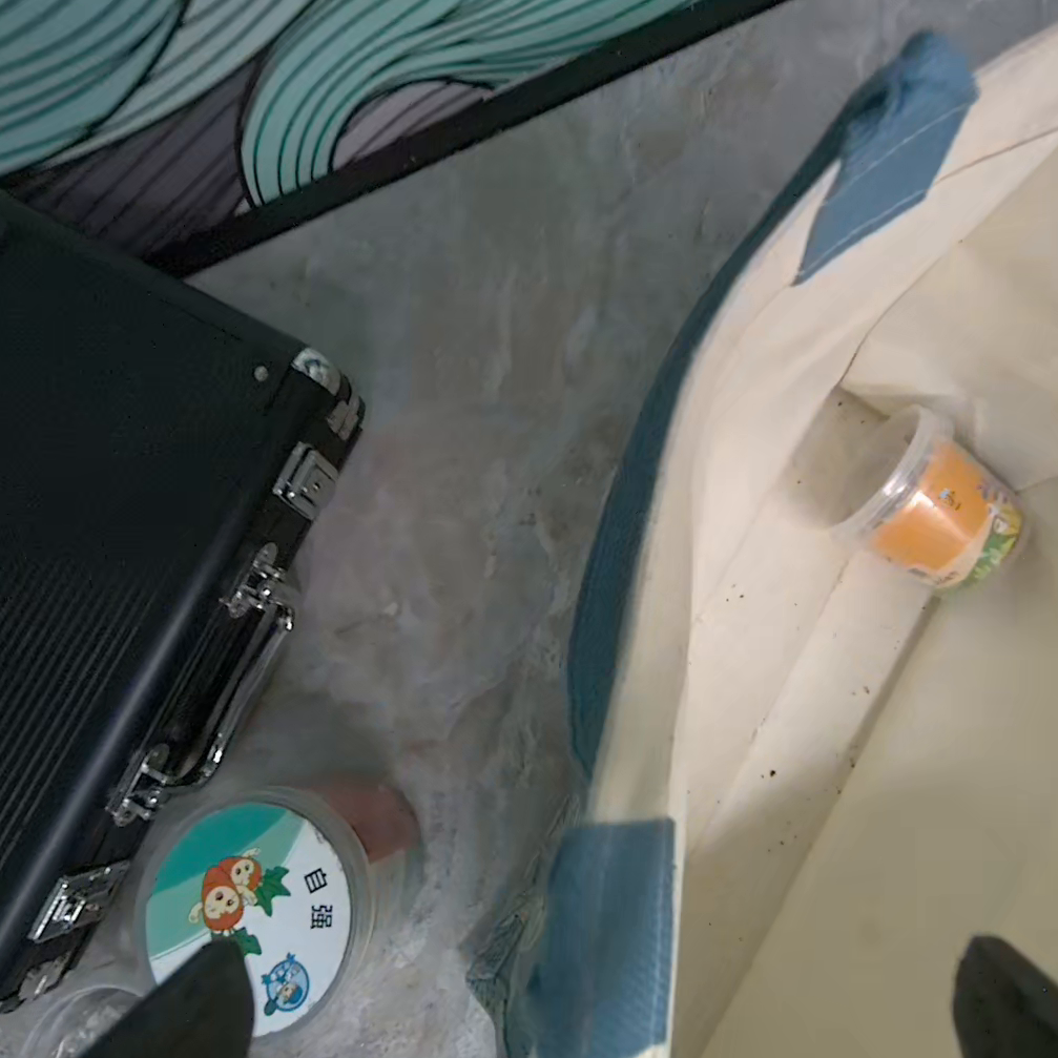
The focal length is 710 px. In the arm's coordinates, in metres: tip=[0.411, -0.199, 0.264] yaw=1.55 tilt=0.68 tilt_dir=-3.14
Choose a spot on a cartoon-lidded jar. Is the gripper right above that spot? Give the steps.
Cartoon-lidded jar: at (273, 876)
Spot straight below the gripper: (604, 909)
Error right in the picture ≈ -0.123 m
Error up in the picture ≈ -0.020 m (measured parallel to the ground, though from here the point appears above the landing spot)
Picture right, in the arm's axes = (cos(yaw), sin(yaw)) = (cos(1.55), sin(1.55)) = (0.021, 1.000)
Picture up, in the arm's axes = (-sin(yaw), cos(yaw)) = (-1.000, 0.021)
Move = error right × picture right + error up × picture up = -0.123 × (0.021, 1.000) + (-0.020) × (-1.000, 0.021) = (0.017, -0.123) m
Target = tip + move = (0.411, -0.199) + (0.017, -0.123) = (0.428, -0.322) m
Distance to move = √(0.017² + (-0.123)²) = 0.124 m
Lined up (within 0.02 m)? 0.124 ≥ 0.02, so no
